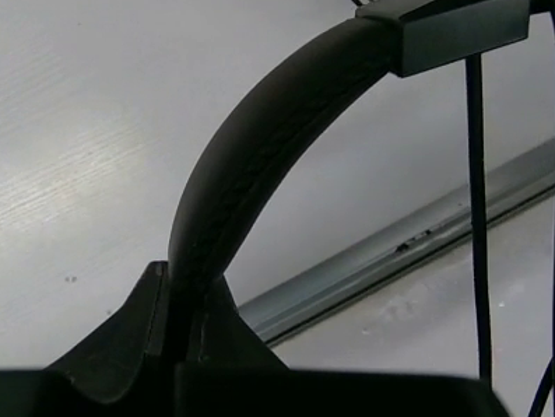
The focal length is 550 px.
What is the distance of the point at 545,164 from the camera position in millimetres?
503

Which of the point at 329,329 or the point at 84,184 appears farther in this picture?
the point at 329,329

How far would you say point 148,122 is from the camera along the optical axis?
42.7 cm

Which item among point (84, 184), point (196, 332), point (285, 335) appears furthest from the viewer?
point (285, 335)

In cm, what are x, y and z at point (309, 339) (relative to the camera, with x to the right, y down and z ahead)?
(2.6, 10.8, 45.8)

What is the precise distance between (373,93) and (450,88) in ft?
0.219

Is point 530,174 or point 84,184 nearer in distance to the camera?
point 84,184

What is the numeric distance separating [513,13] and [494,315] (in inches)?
16.42

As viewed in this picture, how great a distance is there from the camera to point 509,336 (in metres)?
0.496

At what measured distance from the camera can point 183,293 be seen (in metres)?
0.112

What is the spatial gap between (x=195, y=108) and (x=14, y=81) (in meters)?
0.141

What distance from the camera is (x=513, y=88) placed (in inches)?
19.38

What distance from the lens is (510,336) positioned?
0.496 m

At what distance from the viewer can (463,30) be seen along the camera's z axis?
11.6 cm

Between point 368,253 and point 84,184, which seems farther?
point 368,253

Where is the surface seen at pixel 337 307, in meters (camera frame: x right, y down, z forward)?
(0.049, 0.083, 0.468)

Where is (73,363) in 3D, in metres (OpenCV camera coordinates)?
(-0.031, 0.023, 0.079)

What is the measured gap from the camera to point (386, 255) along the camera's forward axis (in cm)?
47.9

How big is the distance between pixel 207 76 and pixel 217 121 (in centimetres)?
3.6

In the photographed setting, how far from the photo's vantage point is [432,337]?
0.481 metres

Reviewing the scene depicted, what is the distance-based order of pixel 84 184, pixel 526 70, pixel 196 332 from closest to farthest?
1. pixel 196 332
2. pixel 84 184
3. pixel 526 70

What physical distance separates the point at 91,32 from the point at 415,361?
378mm

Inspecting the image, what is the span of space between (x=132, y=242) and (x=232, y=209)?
1.110 ft
